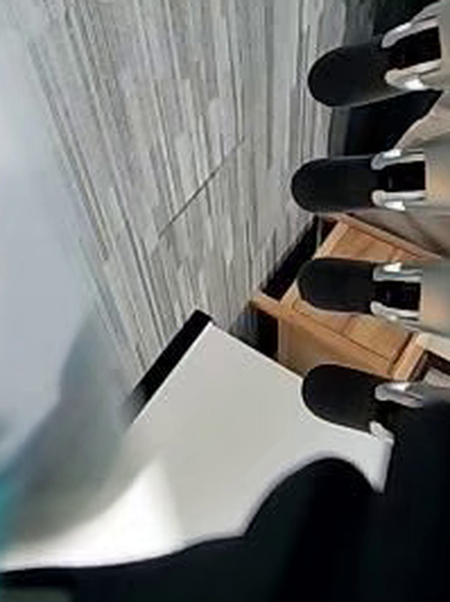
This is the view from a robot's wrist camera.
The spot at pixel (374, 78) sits 5.9 in from the camera.
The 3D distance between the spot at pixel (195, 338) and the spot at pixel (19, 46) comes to 33.5 in.
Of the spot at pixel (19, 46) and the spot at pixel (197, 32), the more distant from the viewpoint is the spot at pixel (197, 32).
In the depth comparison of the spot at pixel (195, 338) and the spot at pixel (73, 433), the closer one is the spot at pixel (73, 433).
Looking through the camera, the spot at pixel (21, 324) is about 4.1 in away.
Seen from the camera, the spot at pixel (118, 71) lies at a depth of 35.7 in.
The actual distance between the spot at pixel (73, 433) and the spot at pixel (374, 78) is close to 3.7 in.
